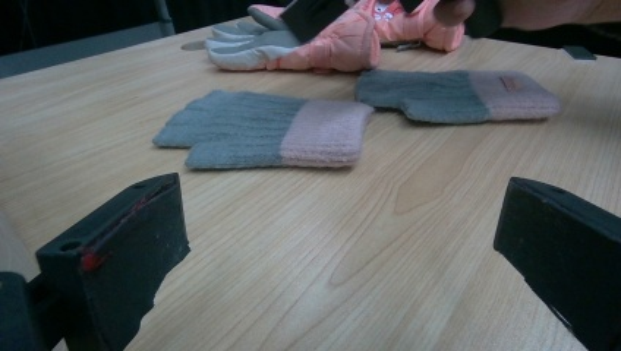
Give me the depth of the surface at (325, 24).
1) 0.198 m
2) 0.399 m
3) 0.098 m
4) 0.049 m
1
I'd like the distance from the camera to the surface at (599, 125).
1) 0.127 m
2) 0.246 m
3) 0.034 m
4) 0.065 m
2
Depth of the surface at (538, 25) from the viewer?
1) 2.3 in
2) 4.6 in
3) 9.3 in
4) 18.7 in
3
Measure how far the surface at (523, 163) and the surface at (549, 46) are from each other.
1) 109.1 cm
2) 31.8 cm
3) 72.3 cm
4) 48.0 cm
2
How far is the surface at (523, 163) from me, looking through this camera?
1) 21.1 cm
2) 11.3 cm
1
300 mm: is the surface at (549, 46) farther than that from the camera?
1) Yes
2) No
1
